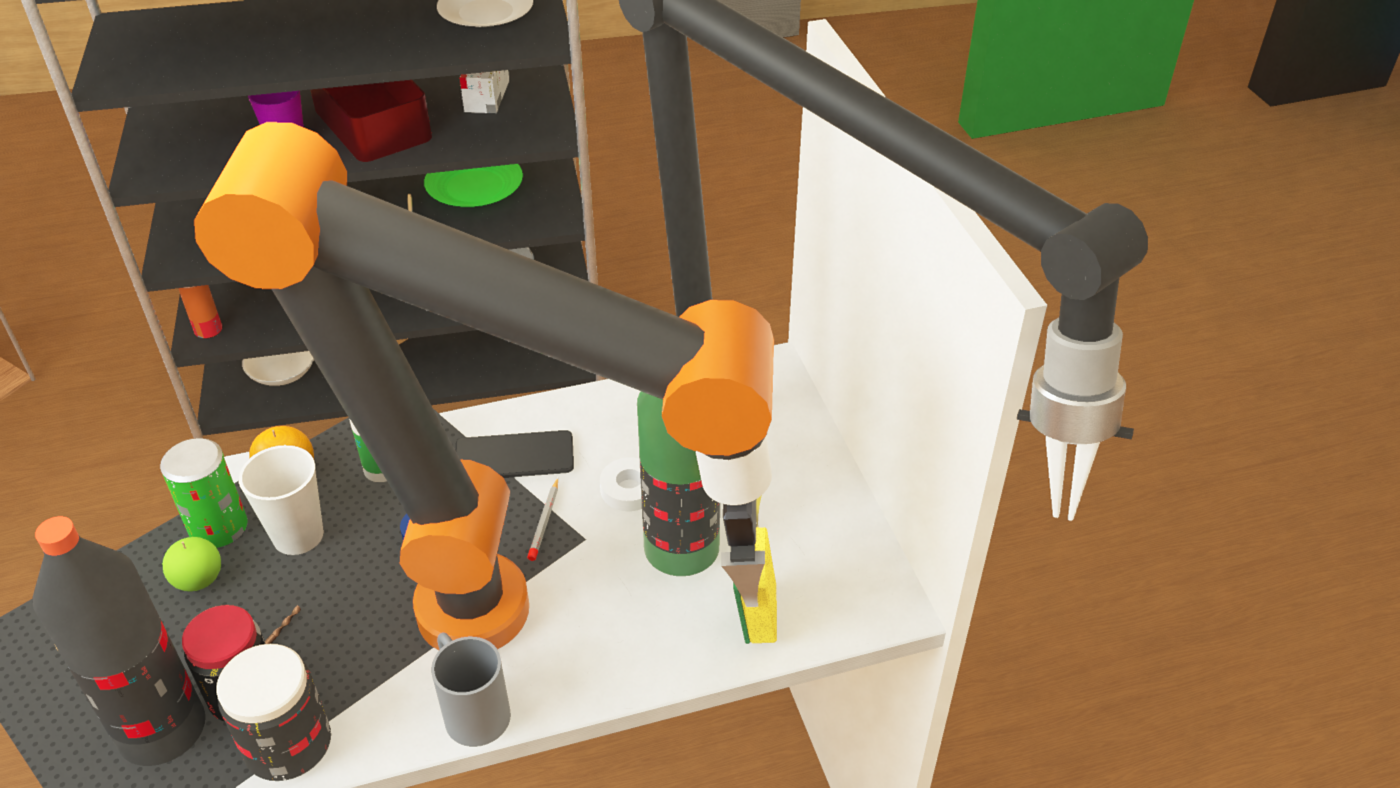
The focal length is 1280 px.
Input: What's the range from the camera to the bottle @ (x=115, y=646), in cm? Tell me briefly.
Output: The bottle @ (x=115, y=646) sits about 115 centimeters away.
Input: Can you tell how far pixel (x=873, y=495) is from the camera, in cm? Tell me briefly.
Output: 153 centimeters, roughly.
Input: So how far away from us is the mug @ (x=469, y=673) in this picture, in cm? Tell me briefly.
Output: 131 centimeters or so.
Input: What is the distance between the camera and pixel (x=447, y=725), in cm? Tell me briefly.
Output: It's about 128 centimeters away.
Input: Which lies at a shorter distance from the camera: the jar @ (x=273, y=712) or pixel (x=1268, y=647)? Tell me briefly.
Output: The jar @ (x=273, y=712) is closer.
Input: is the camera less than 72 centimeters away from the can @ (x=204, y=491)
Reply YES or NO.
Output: NO
